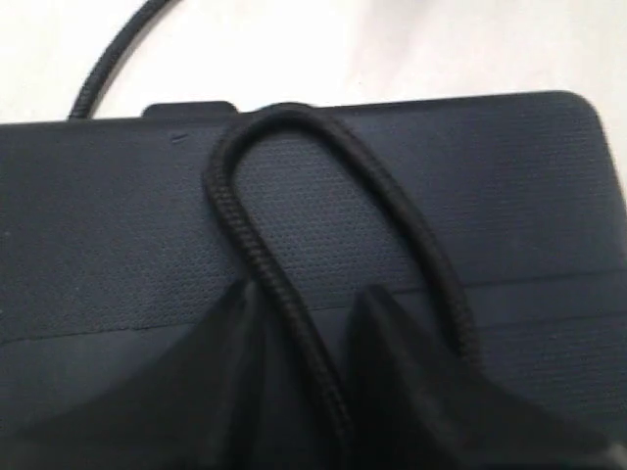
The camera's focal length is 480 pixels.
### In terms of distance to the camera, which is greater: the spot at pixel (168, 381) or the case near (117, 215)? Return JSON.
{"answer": "case near (117, 215)"}

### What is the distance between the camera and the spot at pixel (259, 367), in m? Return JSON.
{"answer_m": 0.113}

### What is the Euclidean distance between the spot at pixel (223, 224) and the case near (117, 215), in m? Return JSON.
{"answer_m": 0.030}

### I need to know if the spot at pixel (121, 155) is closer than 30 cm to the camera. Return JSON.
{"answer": true}

